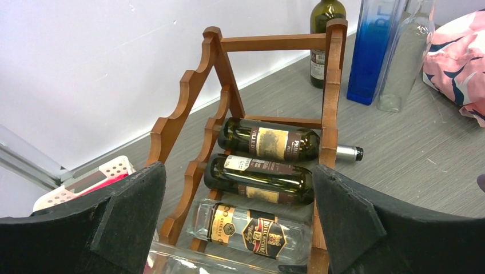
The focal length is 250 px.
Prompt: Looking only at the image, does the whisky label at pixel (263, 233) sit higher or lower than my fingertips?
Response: In the image, the whisky label at pixel (263, 233) appears lower than the fingertips.

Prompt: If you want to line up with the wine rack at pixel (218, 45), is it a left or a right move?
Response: It's left for the wine rack at pixel (218, 45).

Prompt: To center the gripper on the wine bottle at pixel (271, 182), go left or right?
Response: Right, judging by the image.

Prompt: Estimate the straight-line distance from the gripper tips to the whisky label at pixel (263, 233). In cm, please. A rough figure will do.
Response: 27 cm from the fingertips.

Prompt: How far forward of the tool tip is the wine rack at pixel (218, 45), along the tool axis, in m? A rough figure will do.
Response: Looks like 0.32 m.

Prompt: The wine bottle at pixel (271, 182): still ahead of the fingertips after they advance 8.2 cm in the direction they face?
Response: yes

